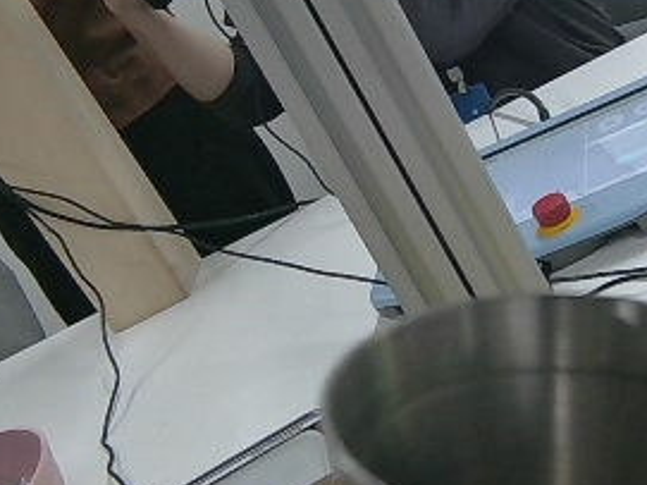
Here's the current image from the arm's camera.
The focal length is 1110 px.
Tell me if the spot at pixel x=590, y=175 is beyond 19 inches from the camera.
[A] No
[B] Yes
B
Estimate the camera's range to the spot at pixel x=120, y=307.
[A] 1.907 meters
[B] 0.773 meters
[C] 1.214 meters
C
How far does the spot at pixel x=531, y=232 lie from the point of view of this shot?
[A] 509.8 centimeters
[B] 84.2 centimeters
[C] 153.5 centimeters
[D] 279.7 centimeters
B
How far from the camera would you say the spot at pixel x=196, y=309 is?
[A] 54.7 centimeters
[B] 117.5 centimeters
B
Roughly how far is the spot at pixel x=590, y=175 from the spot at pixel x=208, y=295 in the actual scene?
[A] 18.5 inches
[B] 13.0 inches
A
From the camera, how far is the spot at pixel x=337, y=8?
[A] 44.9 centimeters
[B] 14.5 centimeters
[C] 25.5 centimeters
A
